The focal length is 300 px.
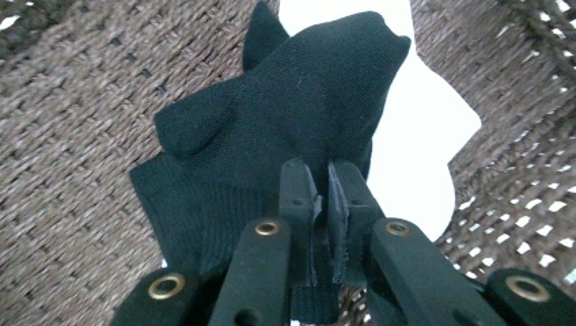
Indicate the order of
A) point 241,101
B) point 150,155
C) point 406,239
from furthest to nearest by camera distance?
point 150,155 → point 241,101 → point 406,239

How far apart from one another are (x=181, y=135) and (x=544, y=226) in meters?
0.182

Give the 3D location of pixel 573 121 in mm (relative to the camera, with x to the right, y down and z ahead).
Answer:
(167, -24, 170)

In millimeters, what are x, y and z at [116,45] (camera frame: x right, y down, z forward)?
(-100, -69, 171)

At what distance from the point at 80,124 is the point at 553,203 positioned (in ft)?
0.836

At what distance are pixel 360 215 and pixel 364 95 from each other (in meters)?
0.074

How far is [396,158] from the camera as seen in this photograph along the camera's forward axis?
169 mm

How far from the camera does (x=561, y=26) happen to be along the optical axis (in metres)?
0.160

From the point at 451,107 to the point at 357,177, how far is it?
0.110 m

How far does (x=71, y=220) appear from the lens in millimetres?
183

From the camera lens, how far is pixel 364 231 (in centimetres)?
8.0

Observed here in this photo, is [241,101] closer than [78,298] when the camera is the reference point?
Yes

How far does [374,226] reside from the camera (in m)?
0.073

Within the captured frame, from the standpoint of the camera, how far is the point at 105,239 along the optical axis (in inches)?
7.34

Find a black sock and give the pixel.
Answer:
(285, 128)

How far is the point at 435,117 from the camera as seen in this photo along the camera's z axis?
170 mm

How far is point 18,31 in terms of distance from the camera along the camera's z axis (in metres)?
0.165

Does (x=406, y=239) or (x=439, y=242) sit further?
(x=439, y=242)
